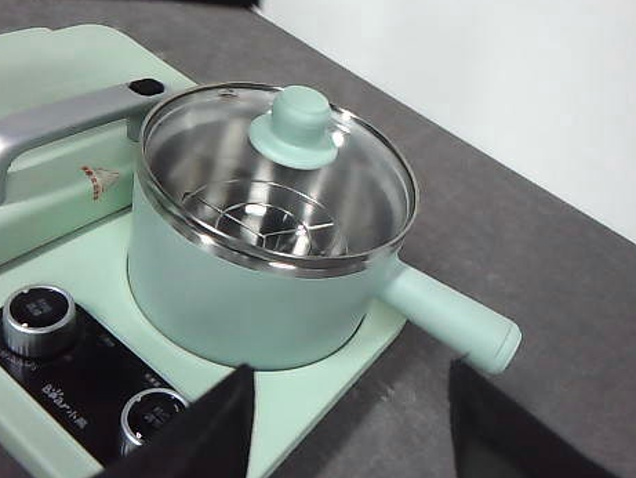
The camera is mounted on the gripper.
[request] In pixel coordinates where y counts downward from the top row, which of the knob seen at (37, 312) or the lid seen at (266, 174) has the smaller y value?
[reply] the lid
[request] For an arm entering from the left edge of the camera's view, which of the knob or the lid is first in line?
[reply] the knob
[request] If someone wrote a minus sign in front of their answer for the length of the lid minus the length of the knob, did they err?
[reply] yes
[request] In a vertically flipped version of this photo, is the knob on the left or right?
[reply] left
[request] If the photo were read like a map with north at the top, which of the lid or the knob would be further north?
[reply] the lid
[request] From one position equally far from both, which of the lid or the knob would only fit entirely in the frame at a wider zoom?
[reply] the lid
